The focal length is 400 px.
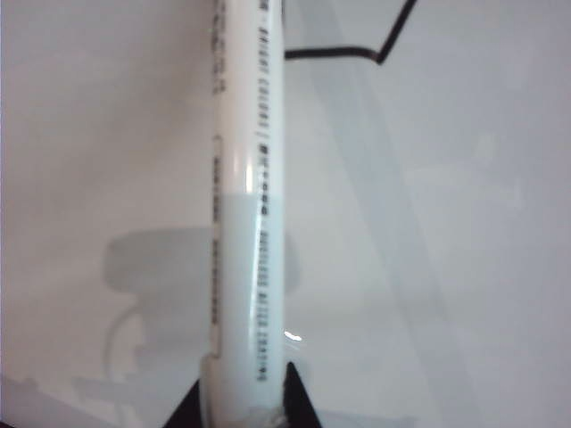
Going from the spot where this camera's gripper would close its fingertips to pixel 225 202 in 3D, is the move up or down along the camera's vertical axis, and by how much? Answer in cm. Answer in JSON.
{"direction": "up", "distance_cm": 3.9}

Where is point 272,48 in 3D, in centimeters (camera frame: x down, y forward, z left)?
(-3.6, 8.8, 0.4)

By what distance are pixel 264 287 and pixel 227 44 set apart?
51 mm

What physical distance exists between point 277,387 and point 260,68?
66 millimetres

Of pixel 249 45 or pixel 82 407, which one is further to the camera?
pixel 82 407

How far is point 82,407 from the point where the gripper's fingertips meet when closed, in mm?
294

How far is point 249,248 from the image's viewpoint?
8.2cm

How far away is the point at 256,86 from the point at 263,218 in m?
0.028

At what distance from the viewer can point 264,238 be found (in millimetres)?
84

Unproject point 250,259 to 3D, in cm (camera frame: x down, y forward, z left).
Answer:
(1.0, 8.2, 0.8)

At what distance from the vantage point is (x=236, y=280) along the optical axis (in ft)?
0.267

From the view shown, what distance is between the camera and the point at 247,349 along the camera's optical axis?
8.1 cm

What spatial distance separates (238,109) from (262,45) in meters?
0.015

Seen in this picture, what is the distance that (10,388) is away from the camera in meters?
0.322

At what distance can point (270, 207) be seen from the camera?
85 mm

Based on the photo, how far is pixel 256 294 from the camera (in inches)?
3.24

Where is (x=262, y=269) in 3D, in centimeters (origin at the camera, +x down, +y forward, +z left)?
(1.2, 8.3, 0.6)

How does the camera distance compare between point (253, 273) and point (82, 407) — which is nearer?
point (253, 273)

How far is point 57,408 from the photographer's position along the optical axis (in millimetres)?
324

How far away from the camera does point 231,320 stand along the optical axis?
0.265 feet

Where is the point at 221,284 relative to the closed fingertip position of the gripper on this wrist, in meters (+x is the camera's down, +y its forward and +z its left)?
(-0.023, -0.014, 0.005)
